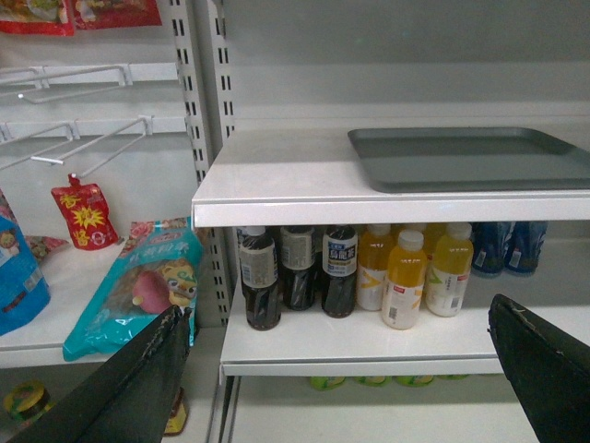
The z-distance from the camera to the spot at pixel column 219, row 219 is 47.9 cm.
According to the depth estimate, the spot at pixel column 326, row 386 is 85.8 cm from the camera.
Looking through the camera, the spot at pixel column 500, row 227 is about 75.4 cm away.
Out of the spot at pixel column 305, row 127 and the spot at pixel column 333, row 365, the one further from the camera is the spot at pixel column 305, row 127.
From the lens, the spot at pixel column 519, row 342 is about 8.8 cm away.
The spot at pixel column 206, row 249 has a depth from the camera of 89.9 cm.
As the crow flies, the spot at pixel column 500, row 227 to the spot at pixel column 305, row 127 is 44.9 cm.
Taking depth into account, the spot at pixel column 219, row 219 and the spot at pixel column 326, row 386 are 56.0 cm apart.
